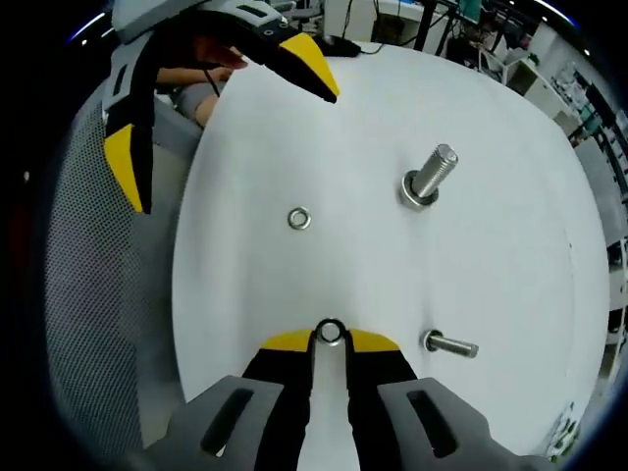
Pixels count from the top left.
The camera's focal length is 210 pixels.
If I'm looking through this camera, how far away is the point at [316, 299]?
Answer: 6.0 in
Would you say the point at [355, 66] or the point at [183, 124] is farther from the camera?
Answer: The point at [355, 66]
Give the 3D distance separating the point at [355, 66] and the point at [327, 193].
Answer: 10.0 in
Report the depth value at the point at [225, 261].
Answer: 6.3 in
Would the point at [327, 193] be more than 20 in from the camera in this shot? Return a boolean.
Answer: False
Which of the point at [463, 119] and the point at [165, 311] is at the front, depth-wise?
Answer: The point at [165, 311]
